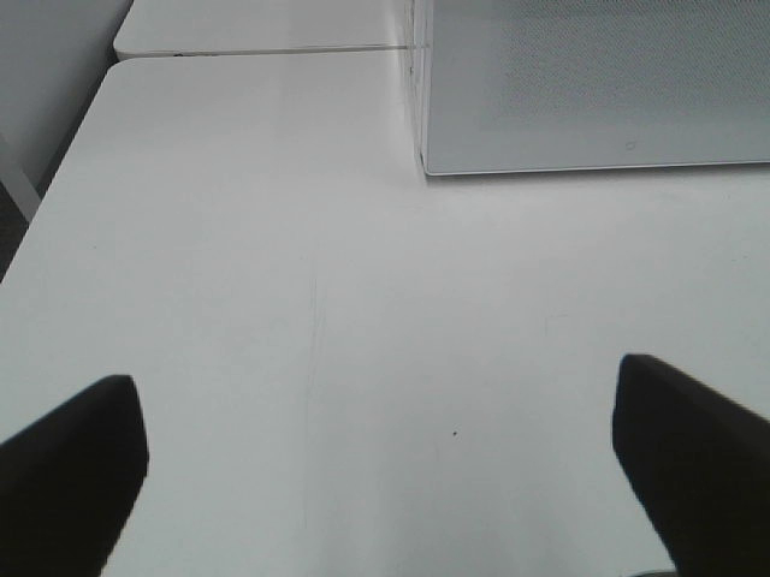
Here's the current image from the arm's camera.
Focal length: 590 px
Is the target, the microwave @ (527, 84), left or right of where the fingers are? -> Right
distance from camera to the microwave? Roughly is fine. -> 47 cm
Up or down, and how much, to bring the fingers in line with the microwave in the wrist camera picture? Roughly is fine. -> 4 cm up
